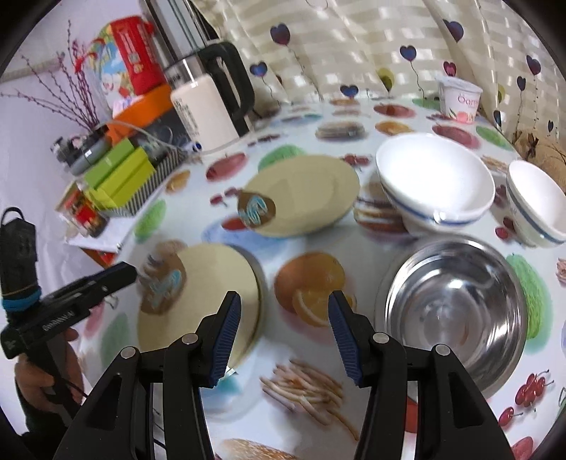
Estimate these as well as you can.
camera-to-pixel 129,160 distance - 40.6 centimetres
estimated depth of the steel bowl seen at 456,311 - 13.1 centimetres
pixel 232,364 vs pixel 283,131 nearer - pixel 232,364
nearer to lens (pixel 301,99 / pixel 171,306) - pixel 171,306
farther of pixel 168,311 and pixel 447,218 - pixel 168,311
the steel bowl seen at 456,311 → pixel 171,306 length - 27.9 centimetres
